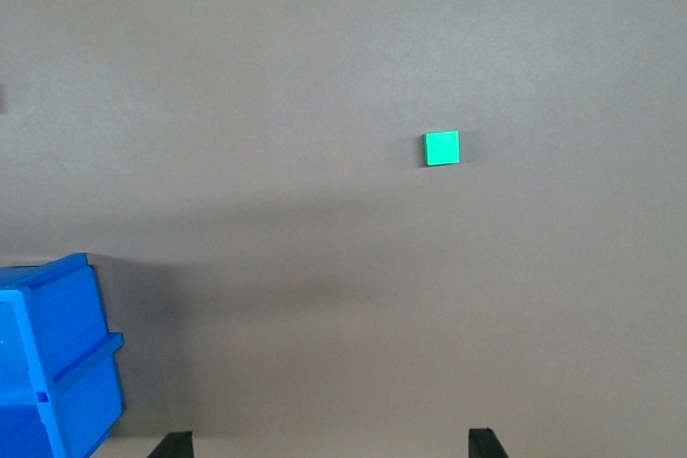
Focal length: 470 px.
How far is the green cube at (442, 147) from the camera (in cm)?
51.1
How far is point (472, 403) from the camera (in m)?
0.643
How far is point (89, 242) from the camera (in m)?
0.607
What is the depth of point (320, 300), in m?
0.612
